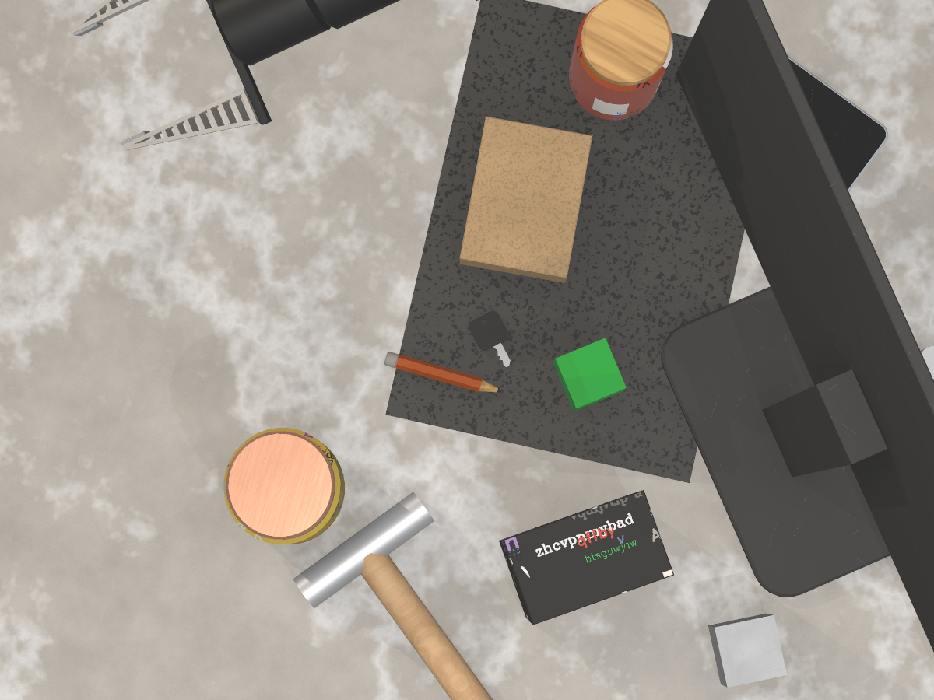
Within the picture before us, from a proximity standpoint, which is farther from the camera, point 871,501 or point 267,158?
point 267,158

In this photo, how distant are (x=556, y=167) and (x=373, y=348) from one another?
19.3 cm

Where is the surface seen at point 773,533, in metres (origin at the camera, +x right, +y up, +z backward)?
(0.228, -0.137, -1.775)

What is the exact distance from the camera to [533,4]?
1.818m

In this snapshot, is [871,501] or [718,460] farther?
[718,460]

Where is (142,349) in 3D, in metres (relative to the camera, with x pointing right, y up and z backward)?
(-0.244, 0.000, -1.795)

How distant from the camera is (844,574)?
1774 mm

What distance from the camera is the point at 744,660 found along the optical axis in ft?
5.687

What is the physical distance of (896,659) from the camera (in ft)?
5.834

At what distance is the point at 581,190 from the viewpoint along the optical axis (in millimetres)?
1771

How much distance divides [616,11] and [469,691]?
0.505m

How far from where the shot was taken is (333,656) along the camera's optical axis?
1777 mm

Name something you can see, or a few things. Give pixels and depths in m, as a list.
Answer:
- hammer (394, 592): 1.755 m
- jar (284, 486): 1.692 m

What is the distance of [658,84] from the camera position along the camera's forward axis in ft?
5.684

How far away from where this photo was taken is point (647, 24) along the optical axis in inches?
65.92

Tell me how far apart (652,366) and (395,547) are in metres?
0.237

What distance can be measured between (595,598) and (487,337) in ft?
0.866
